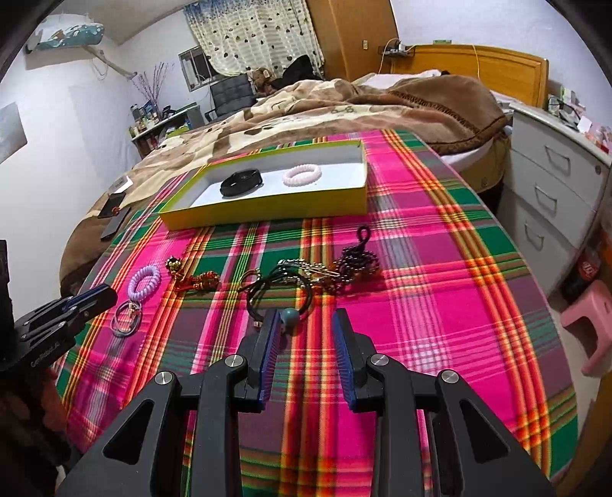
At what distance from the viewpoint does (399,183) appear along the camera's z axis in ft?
0.870

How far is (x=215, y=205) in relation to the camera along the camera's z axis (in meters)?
0.255

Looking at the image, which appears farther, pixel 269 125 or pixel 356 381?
pixel 269 125

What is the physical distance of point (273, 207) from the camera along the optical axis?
24.5 cm

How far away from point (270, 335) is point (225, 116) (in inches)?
97.91

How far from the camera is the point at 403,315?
14.8 centimetres

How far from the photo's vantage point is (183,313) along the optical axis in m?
0.190

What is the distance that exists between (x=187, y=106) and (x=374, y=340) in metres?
2.920

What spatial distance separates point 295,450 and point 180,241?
273 mm

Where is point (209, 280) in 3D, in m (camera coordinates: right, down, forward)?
(-0.087, 0.022, 0.204)

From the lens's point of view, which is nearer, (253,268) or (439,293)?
(439,293)

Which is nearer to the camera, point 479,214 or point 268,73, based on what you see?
point 479,214

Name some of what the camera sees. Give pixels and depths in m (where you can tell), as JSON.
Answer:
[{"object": "black cord", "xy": [279, 291]}, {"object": "teal bead", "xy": [288, 320], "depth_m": 0.156}]

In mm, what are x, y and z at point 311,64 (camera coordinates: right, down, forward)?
(82, -2096, 1936)

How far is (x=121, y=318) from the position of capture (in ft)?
0.658

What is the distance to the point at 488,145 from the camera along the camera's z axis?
50.9 centimetres

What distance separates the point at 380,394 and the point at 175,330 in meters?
0.181

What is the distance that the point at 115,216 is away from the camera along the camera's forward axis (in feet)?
1.987
